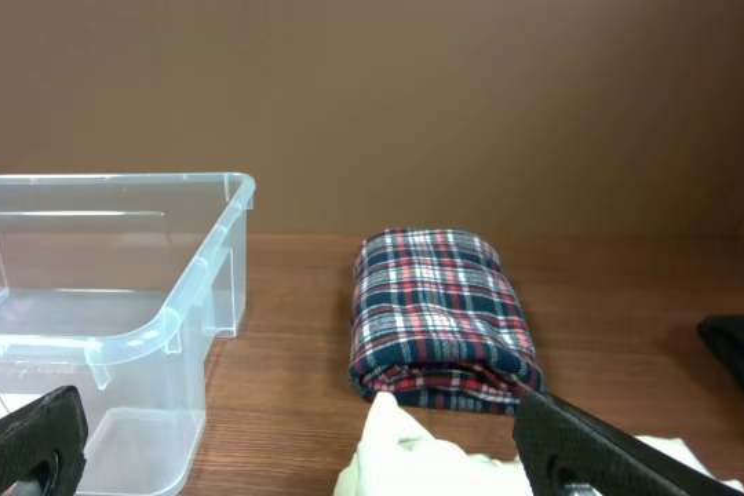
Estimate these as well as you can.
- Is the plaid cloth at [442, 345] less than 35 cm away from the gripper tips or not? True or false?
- true
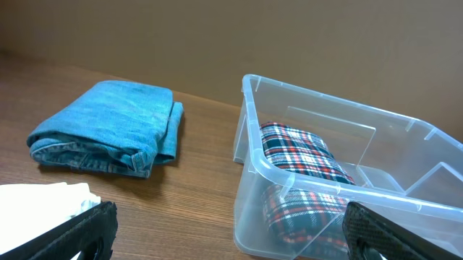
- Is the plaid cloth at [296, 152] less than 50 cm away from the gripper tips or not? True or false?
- true
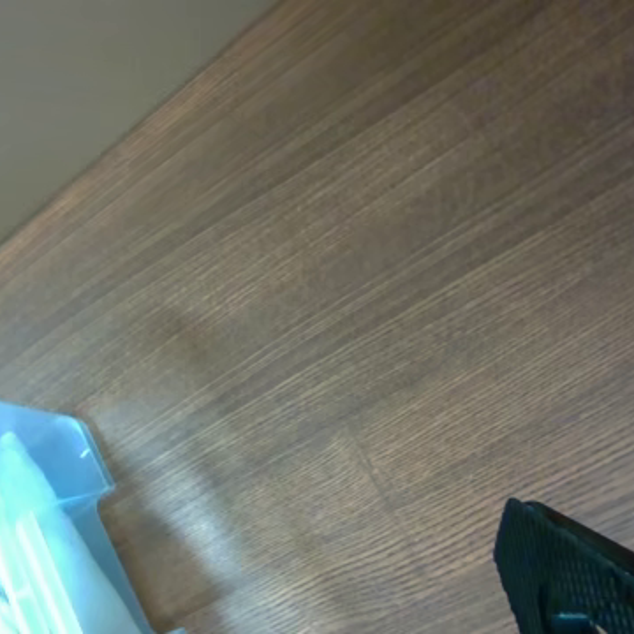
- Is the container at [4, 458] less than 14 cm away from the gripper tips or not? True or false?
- false
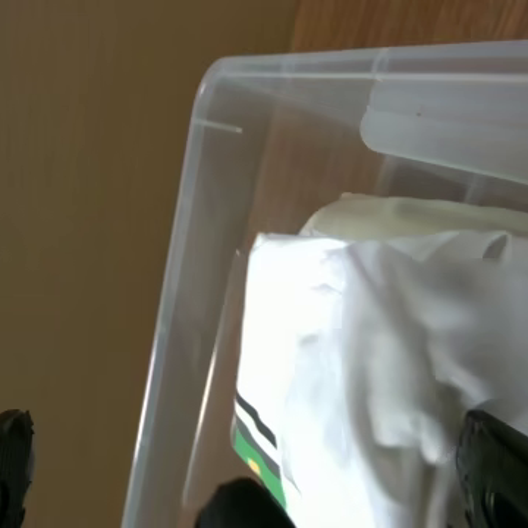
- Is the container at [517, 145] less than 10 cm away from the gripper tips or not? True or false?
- false
